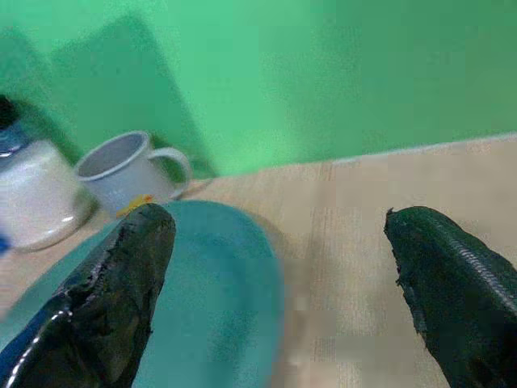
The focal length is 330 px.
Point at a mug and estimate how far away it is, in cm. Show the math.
Pixel: (121, 170)
Edges: (86, 186), (182, 154)
Span in the image = √((182 - 86)² + (186 - 154)²) = 101 px
Actual span ≈ 10.1 cm
Depth = focal length · actual span / span in the image = 330 · 10.1 / 101 = 33.0 cm
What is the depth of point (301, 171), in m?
0.35
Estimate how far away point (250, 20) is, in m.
0.28
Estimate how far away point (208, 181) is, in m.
0.39
